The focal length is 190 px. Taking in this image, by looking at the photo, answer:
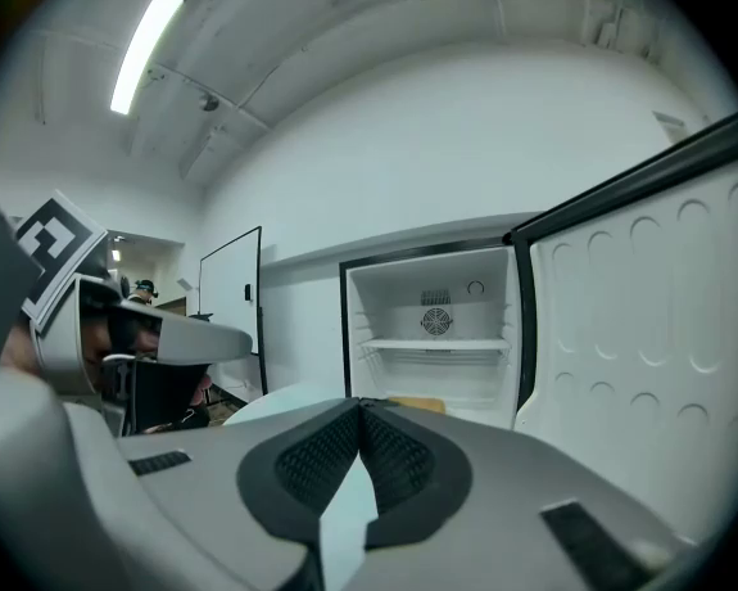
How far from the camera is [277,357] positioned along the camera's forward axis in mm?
1486

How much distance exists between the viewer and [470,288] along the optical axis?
54.0 centimetres

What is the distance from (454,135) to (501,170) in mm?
316

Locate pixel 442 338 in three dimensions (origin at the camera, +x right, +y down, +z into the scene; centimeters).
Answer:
(22.3, 12.9, 56.2)

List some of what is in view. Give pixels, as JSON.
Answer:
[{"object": "container", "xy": [416, 405]}]

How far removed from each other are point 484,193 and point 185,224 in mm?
3567

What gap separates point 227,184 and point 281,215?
1.471 m

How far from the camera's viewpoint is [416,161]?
903 millimetres

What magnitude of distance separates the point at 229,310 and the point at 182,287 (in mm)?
2003

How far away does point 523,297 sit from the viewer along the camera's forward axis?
28.5cm

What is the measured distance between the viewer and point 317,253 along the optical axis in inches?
47.88

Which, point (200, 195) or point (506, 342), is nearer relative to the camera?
point (506, 342)

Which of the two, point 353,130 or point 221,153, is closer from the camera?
point 353,130

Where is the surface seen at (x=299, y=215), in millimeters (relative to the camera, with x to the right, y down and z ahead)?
(-471, -556, 1236)

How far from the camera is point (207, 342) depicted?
0.101 m

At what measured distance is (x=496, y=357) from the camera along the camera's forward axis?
0.490 meters

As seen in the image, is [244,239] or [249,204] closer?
[244,239]

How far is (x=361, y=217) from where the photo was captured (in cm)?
102.4
